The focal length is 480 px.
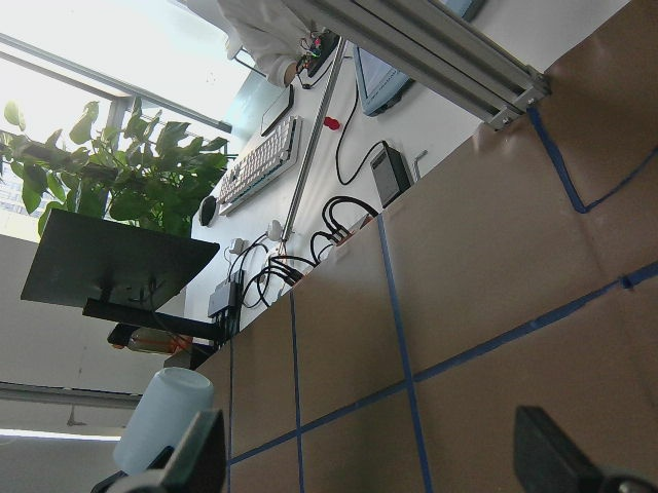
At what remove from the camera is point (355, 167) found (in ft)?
2.930

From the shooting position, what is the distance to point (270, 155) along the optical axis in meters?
1.180

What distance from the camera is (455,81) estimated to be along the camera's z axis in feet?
1.492

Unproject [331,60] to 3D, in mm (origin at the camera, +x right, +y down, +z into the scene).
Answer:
(1, -426, 1091)

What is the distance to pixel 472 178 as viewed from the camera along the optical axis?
1.771ft

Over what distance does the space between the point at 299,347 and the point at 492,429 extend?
37.3 centimetres

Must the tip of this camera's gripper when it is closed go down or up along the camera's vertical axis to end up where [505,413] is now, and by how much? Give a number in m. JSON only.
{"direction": "down", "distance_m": 0.094}

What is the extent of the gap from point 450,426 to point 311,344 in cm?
29.6

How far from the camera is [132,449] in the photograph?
45.1cm

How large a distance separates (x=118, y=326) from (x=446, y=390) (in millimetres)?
1079

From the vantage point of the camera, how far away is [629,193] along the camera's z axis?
0.391 metres

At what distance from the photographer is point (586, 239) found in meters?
0.411

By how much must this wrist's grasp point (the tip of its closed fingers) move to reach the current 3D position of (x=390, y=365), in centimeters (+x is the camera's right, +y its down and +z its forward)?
(5.9, 8.5, 41.5)

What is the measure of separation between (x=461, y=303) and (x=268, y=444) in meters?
0.430

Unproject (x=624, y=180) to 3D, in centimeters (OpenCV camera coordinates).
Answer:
(24.4, -5.5, 39.7)

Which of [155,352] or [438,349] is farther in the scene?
[155,352]

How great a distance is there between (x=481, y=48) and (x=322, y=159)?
605 millimetres

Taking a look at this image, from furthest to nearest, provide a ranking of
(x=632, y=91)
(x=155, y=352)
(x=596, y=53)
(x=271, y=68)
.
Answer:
(x=271, y=68), (x=155, y=352), (x=596, y=53), (x=632, y=91)

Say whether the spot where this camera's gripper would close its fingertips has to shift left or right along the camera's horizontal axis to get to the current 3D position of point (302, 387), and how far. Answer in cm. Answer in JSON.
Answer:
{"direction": "left", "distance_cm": 5.4}

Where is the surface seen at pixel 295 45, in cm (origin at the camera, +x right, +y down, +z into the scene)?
(-11.1, -62.8, 149.3)

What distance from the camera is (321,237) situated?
856 mm

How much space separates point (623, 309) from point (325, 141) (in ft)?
2.441

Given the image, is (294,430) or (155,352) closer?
(294,430)

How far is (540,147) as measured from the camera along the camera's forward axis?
1.552 feet

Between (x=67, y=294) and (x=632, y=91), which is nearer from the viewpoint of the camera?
(x=632, y=91)

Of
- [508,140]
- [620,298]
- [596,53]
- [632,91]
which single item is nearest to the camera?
[620,298]

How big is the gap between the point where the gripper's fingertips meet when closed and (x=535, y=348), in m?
0.317
